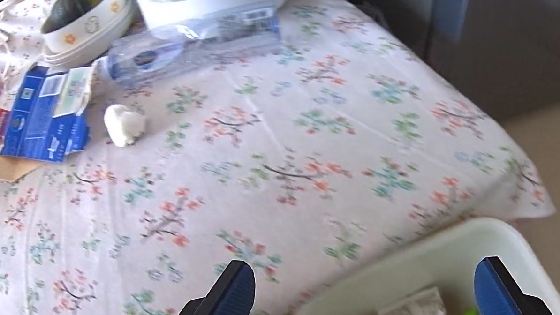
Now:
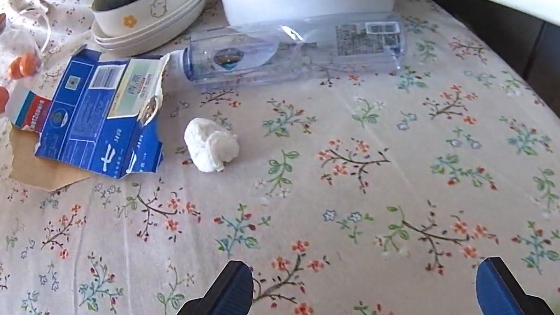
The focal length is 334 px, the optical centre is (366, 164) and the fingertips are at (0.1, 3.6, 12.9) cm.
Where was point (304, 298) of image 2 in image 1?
[182, 231]
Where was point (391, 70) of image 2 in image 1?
[275, 50]
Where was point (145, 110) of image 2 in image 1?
[79, 106]
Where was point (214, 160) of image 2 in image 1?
[125, 135]
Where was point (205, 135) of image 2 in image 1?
[118, 116]
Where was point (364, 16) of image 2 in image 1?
[246, 7]
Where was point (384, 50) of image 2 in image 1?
[260, 33]
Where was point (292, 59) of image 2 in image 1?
[195, 53]
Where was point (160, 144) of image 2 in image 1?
[87, 128]
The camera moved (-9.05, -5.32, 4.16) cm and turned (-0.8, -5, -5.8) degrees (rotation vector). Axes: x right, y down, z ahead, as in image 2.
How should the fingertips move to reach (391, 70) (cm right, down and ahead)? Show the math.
Same point in image 1: (275, 50)
Lens distortion: too large to triangulate
Estimated depth ≈ 33.6 cm
Right of the camera ≈ 2.6 cm
Down from the camera ≈ -9.8 cm
From the fingertips = (right, down, depth) - fingertips = (2.6, -9.8, 33.6) - (0.1, 3.6, 12.9) = (2.5, -13.4, 20.7) cm
Between the fingers? no
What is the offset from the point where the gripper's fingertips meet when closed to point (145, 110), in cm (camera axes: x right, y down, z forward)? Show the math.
Same point in image 1: (79, 106)
Lens distortion: too large to triangulate
Estimated depth ≈ 25.5 cm
Right of the camera ≈ -20.3 cm
Down from the camera ≈ -5.0 cm
From the fingertips = (right, down, depth) - fingertips = (-20.3, -5.0, 25.5) - (0.1, 3.6, 12.9) = (-20.4, -8.6, 12.6) cm
Between the fingers? no
